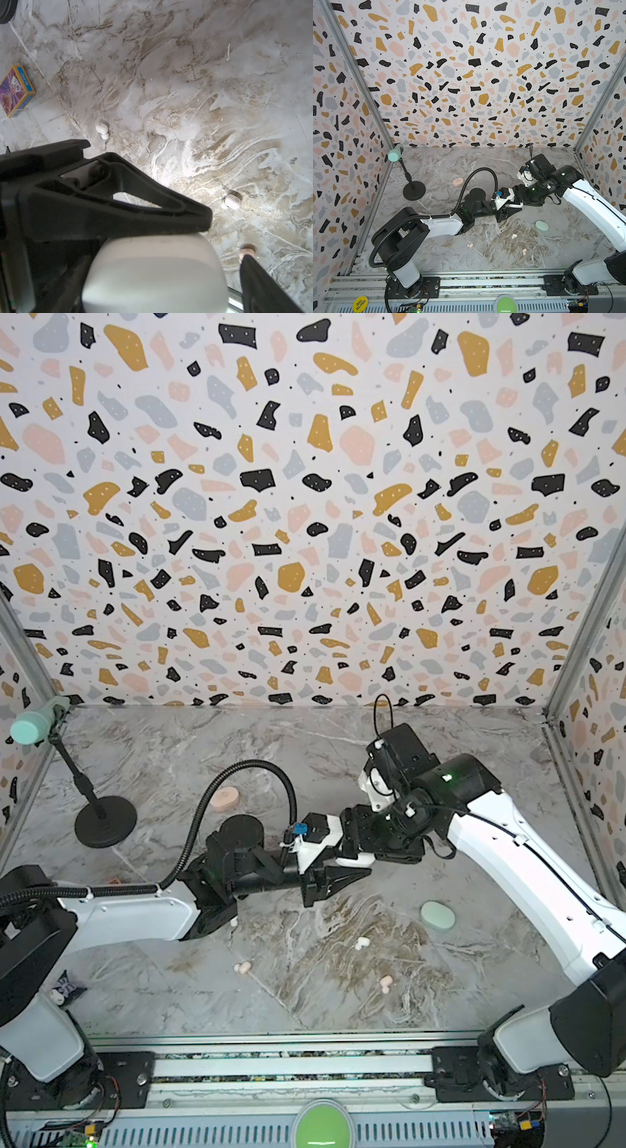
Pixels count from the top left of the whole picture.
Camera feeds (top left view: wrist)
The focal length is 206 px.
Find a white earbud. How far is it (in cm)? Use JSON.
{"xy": [232, 201], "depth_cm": 27.3}
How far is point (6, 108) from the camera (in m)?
0.430
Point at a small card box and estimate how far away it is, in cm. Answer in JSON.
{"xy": [15, 91], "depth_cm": 40.6}
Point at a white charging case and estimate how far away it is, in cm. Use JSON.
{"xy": [153, 285], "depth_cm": 7.9}
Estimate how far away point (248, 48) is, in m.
0.243
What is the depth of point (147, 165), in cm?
33.4
